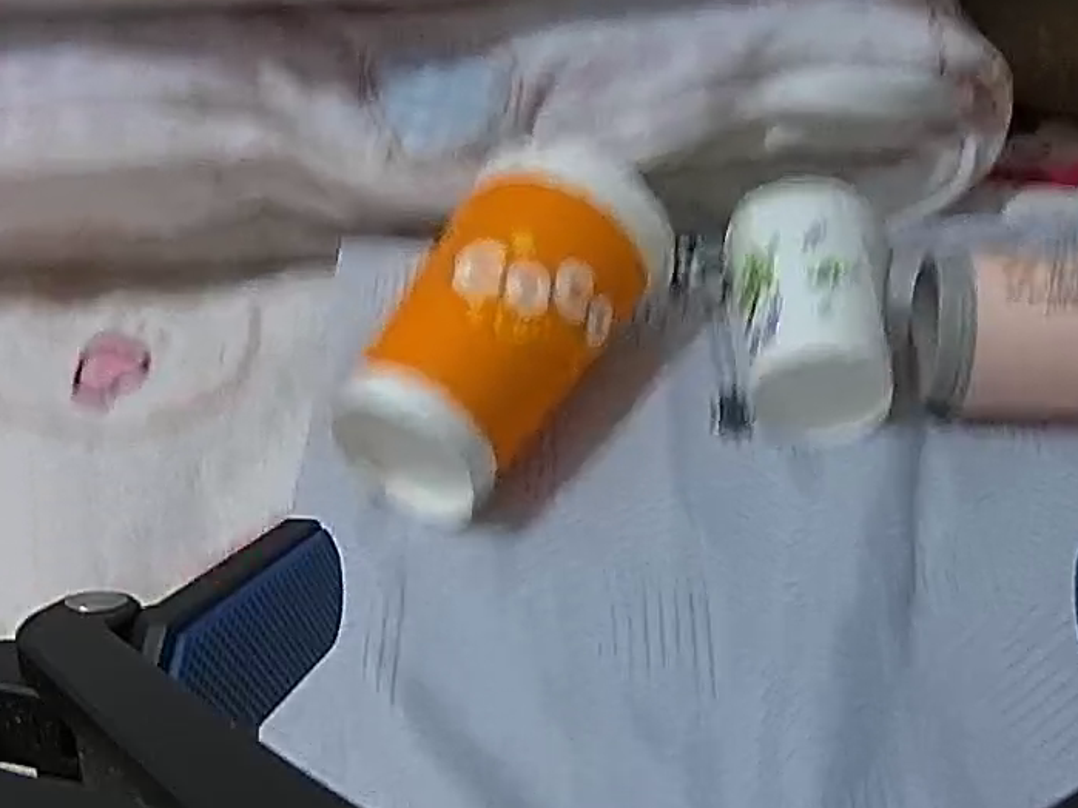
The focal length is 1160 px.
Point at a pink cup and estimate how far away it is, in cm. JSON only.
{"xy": [1058, 333], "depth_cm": 41.8}
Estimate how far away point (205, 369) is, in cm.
46.4
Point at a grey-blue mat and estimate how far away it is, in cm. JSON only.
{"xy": [682, 634], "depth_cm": 36.4}
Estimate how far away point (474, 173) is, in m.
0.498
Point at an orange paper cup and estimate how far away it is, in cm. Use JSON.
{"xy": [500, 327], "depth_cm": 39.3}
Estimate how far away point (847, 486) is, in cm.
41.6
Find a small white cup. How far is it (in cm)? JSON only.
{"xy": [807, 313], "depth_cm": 41.6}
